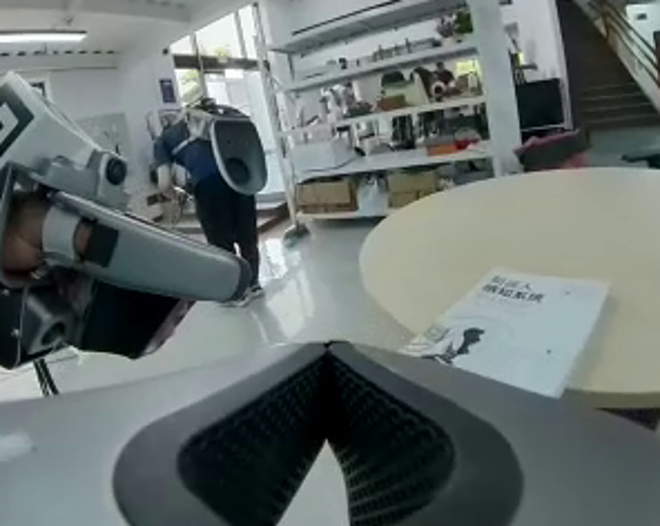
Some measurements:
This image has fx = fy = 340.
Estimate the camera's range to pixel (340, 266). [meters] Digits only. 2.51
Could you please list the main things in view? Book, round table, shelves, cardboard boxes, person, stairs, robotic equipment, gripper
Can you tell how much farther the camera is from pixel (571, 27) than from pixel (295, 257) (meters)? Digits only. 1.72
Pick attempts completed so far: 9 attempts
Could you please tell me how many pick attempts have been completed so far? So far, 9 attempts have been completed.
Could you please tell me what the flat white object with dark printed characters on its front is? It is a book with a white cover.
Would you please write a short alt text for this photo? A gripper's view of a bright room with a round table, stocked shelves and a person standing in the background.
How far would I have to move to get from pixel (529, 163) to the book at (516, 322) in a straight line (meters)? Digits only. 2.21
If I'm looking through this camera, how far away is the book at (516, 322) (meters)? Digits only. 0.41
